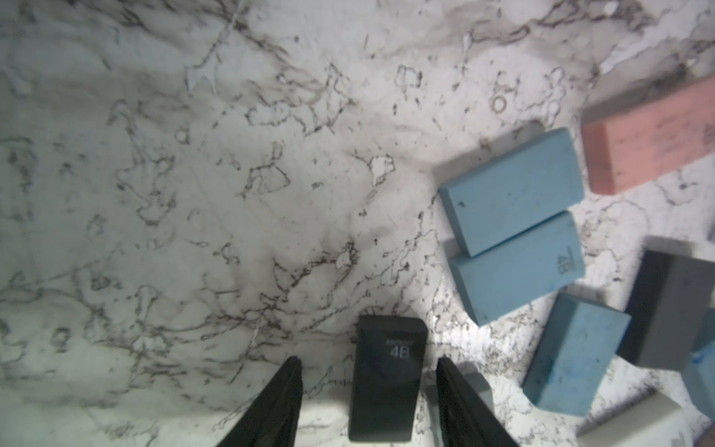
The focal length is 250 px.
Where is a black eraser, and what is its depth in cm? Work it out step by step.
Pixel: (387, 387)
Edge pixels: (353, 377), (420, 383)
Apparent span = √((420 - 353)² + (383 - 377)²) = 67 px
True span ≈ 2.4 cm
Depth = focal length × true span / apparent span = 250 × 2.4 / 67 = 9.0 cm
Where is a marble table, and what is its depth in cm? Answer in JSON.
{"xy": [193, 194], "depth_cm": 7.9}
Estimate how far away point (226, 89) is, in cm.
7.4
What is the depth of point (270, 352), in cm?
9.2
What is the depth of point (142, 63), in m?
0.07
